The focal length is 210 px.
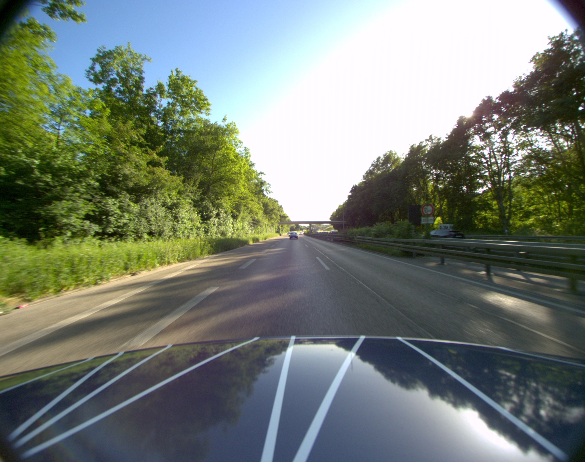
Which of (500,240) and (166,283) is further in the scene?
(500,240)

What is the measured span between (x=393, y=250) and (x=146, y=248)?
13532 mm

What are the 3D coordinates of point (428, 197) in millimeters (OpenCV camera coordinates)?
(25184, -6607, 38359)

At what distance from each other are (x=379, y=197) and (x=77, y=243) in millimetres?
44577

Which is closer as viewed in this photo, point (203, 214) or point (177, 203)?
point (177, 203)

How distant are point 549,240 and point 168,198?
101ft

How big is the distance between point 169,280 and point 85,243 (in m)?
5.59

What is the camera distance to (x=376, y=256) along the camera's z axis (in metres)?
13.1

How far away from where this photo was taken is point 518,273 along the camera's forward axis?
17.4 feet

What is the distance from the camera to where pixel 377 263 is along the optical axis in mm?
10165

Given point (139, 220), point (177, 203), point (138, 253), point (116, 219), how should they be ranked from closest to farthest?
point (138, 253)
point (116, 219)
point (139, 220)
point (177, 203)

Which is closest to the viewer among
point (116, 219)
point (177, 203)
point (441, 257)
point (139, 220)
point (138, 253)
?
point (441, 257)

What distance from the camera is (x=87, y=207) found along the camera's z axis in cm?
974

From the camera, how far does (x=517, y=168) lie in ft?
87.5

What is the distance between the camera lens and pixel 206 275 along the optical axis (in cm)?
825

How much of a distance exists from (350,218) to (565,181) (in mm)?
55591

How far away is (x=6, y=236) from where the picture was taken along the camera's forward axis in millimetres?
7858

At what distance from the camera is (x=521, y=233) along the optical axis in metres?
22.5

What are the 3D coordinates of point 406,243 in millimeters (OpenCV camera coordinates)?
(6096, 539, 11061)

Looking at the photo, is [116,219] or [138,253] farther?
[116,219]

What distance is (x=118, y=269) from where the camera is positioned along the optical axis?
747 cm

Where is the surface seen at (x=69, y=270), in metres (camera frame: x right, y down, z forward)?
(-6.70, 1.11, 6.13)

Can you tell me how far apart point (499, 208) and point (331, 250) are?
3001 centimetres
